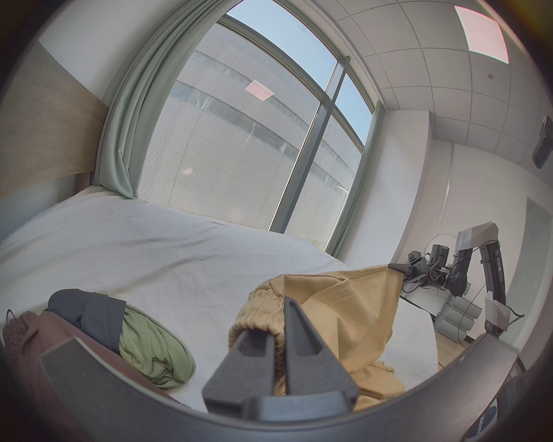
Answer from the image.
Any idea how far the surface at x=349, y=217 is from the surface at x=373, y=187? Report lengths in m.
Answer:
0.56 m
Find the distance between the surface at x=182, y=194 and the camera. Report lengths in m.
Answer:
1.02 m
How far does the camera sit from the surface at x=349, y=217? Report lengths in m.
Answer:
1.99 m
